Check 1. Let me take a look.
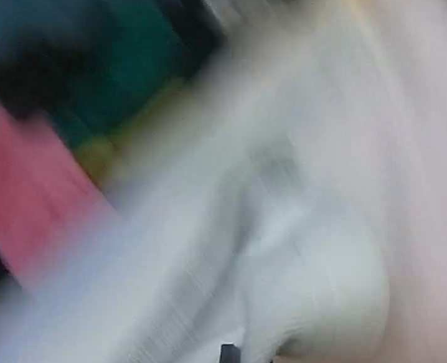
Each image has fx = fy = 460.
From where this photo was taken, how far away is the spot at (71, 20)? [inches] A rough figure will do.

About 50 inches.

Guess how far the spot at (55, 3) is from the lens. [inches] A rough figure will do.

About 48 inches.

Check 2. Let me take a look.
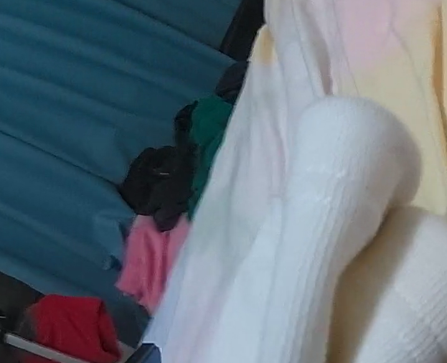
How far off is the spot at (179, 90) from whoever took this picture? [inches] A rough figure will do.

About 61 inches.

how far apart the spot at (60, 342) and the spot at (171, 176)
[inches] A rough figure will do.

About 23 inches.

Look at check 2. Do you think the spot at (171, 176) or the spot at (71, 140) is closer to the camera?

The spot at (171, 176).

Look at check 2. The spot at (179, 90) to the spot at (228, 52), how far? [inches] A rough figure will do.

About 8 inches.

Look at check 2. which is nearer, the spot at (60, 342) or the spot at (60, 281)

The spot at (60, 342).

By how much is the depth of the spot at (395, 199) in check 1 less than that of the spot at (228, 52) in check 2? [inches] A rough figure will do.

51 inches.

